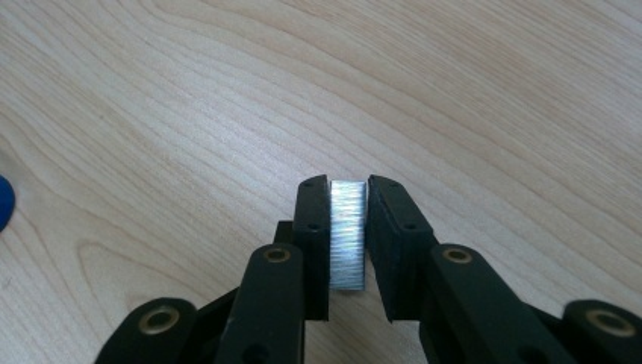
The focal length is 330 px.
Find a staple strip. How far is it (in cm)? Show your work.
Position in the image: (349, 234)
Edge pixels: (349, 181), (349, 290)
Apparent span = 290 − 181 = 109 px
Physical span ≈ 3.2 cm
Depth = focal length × physical span / apparent span = 330 × 3.2 / 109 = 9.7 cm
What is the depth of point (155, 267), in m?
0.115
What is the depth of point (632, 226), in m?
0.113
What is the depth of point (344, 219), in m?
0.094
